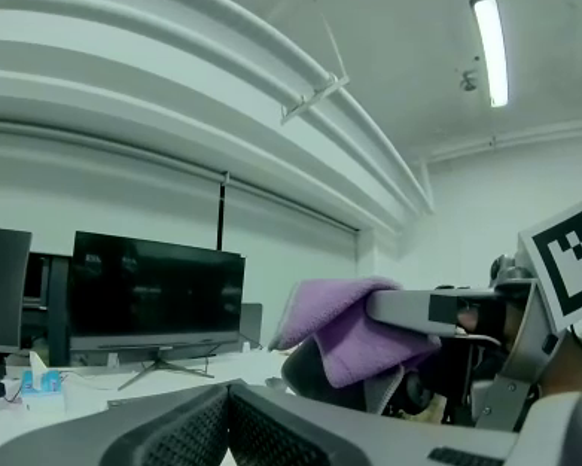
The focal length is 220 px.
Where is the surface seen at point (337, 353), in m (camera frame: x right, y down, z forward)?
(0.044, 0.101, 0.181)

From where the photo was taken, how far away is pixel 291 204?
188.4cm

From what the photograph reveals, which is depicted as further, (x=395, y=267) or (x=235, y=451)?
(x=395, y=267)

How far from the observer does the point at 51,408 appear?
0.733 feet

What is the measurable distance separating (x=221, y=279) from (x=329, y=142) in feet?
5.048

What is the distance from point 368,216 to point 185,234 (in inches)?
79.53

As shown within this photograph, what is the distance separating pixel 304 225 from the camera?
201.8 centimetres

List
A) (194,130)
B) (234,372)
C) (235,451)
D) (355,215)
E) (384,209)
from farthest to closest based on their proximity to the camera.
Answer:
(384,209)
(355,215)
(194,130)
(234,372)
(235,451)

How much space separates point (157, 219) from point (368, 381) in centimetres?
120.5

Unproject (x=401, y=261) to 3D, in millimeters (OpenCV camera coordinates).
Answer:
(1593, 362, 3251)

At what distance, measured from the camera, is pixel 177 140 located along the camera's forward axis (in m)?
1.058

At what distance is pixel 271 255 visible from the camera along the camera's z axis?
5.452ft

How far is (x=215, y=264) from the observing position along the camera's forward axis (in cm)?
82.2

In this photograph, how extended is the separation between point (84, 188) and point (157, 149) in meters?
0.446

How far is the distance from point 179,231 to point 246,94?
90.7 centimetres

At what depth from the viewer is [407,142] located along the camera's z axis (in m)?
2.784

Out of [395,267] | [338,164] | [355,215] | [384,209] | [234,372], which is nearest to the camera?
[234,372]

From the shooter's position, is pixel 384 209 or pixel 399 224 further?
pixel 399 224

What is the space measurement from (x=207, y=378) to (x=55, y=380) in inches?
19.80

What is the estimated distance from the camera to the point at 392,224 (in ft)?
10.193

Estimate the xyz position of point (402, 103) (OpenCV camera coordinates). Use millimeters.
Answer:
(1154, -1298, 2183)

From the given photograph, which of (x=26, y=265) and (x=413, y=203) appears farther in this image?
(x=413, y=203)

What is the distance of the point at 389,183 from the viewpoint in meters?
2.113
